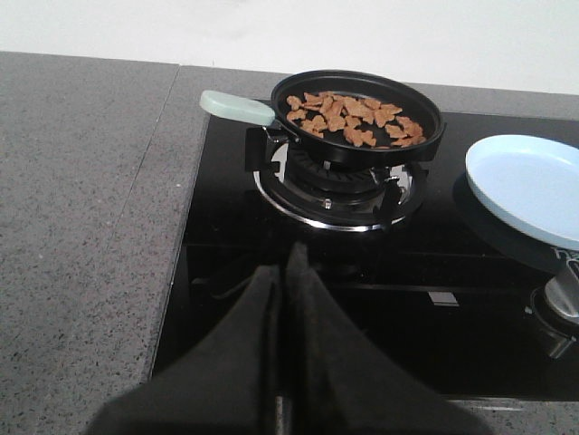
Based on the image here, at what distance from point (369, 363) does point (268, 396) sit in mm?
17

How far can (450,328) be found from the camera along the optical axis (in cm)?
34.3

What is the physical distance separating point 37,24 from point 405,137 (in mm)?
550

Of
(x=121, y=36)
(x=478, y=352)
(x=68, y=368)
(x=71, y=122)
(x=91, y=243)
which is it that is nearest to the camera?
(x=68, y=368)

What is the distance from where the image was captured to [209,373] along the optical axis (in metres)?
0.064

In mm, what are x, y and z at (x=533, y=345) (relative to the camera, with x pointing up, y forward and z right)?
(-112, 338, 183)

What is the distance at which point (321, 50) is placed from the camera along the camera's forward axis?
67.8 cm

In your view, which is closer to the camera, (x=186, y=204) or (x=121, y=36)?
(x=186, y=204)

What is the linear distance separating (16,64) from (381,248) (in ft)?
1.866

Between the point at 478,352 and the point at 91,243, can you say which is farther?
the point at 91,243

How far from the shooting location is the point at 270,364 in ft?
0.253

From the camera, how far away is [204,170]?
0.473 m

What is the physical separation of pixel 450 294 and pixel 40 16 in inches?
25.40

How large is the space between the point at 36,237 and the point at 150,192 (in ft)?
0.345

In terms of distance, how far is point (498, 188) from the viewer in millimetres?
482

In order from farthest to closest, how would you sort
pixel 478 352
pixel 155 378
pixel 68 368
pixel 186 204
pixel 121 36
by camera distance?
1. pixel 121 36
2. pixel 186 204
3. pixel 478 352
4. pixel 68 368
5. pixel 155 378

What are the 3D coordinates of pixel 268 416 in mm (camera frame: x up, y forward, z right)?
(-35, 71, -3)

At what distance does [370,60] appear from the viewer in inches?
27.24

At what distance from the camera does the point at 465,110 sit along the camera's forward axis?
653 mm

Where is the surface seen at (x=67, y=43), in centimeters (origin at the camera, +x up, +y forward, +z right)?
(22.7, 65.8, -32.8)

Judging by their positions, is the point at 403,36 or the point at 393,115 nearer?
the point at 393,115

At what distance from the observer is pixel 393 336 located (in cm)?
33.3

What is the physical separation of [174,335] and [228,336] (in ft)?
0.859
